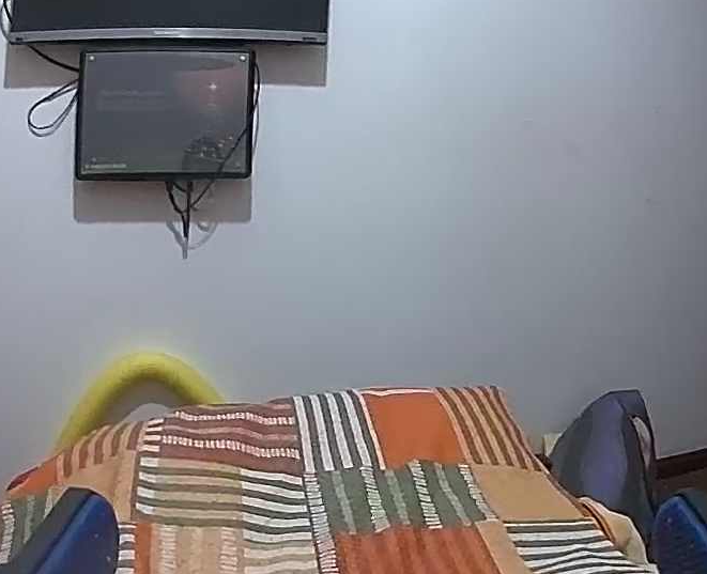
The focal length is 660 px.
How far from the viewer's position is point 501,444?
0.883 meters

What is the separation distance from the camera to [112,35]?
129.7cm

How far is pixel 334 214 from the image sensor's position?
1576 mm

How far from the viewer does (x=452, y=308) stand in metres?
1.700

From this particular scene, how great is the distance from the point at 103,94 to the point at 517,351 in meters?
1.250

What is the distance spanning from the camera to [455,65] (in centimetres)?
159.6

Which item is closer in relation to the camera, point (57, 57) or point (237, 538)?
point (237, 538)

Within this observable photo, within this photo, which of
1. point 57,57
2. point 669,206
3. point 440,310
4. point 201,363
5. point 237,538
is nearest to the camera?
point 237,538

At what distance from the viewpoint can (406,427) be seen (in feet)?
2.922

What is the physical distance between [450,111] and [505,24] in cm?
29.7

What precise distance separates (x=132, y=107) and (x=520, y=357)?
1.199 meters

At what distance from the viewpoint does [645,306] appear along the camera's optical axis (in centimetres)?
188.3

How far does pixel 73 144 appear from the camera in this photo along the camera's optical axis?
1384mm

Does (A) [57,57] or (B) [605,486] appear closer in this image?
(A) [57,57]

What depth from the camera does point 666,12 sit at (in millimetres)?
1745

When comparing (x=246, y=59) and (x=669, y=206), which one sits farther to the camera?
(x=669, y=206)

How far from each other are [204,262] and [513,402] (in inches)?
36.77

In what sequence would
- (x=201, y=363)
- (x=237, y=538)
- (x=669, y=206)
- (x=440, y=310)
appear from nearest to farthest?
(x=237, y=538) → (x=201, y=363) → (x=440, y=310) → (x=669, y=206)

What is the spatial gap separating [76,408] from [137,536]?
97.4cm

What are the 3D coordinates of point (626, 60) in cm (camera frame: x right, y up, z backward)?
(79.0, 67.2, -173.0)

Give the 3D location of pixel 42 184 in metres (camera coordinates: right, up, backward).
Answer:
(-0.713, 0.237, -1.374)

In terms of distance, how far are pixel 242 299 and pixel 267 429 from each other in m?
0.737

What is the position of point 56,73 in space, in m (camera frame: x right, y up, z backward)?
(-0.684, 0.490, -1.342)
